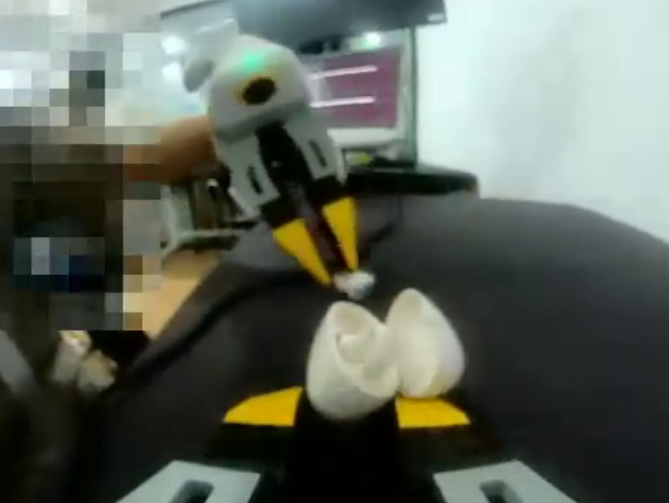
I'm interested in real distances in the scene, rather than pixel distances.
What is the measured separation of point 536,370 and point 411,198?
0.525 m

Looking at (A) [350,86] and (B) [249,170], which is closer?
(B) [249,170]

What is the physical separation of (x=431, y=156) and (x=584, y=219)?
150.4cm

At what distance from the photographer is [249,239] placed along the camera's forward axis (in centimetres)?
36.2

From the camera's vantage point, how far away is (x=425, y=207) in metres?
0.531

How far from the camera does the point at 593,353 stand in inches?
5.14

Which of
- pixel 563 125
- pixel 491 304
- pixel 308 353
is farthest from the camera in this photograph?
pixel 563 125

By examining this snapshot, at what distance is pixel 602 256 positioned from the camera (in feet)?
0.909

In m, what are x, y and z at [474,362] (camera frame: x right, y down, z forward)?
(0.071, 0.057, 0.144)

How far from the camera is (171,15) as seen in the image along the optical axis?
2.068 meters

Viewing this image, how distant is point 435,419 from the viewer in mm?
86

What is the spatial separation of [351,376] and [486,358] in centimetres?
9.1

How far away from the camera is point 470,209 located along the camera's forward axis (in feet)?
1.726

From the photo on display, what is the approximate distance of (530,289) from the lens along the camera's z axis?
218 mm

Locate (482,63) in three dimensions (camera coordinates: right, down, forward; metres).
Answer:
(0.586, -0.754, 1.011)

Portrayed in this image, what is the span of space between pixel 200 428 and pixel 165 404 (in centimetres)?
2.4

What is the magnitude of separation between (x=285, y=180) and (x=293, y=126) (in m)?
0.042

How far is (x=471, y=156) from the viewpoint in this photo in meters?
1.279

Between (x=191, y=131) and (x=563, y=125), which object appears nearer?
(x=191, y=131)

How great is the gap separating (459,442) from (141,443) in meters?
0.117

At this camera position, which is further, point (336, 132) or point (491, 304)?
point (336, 132)

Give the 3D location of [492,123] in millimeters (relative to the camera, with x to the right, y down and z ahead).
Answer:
(603, -489, 1038)

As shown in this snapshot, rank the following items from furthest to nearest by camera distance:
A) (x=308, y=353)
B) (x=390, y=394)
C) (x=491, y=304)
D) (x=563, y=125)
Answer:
1. (x=563, y=125)
2. (x=491, y=304)
3. (x=308, y=353)
4. (x=390, y=394)
